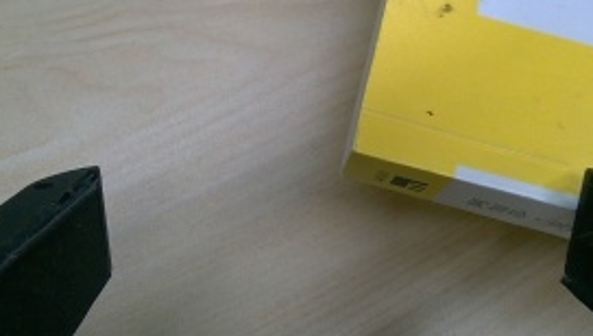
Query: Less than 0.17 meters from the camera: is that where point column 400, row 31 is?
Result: Yes
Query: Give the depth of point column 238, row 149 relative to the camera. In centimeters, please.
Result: 13.8 centimeters
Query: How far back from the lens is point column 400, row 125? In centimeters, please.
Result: 10.0 centimeters
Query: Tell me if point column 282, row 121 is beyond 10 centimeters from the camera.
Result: Yes
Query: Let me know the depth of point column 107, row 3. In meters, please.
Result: 0.152 meters
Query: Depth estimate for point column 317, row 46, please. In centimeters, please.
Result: 15.9 centimeters
